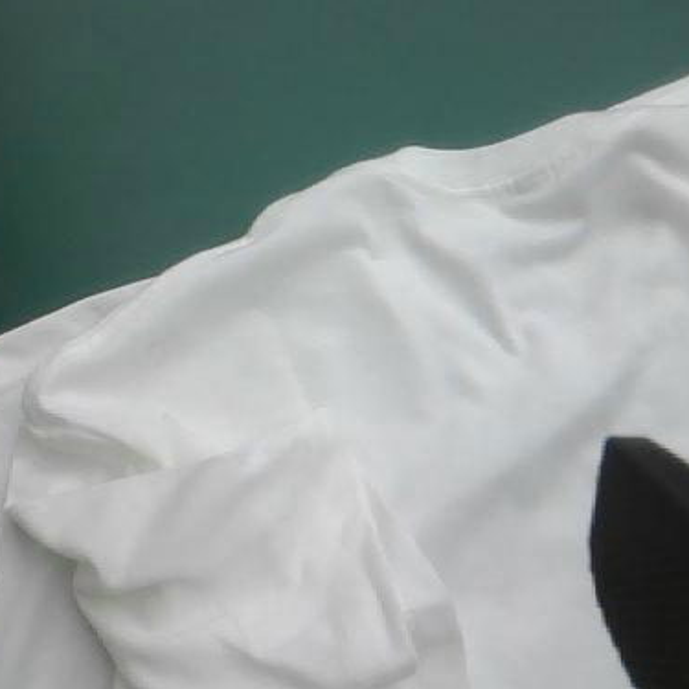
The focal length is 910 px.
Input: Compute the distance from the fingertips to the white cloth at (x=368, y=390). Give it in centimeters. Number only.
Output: 25.7
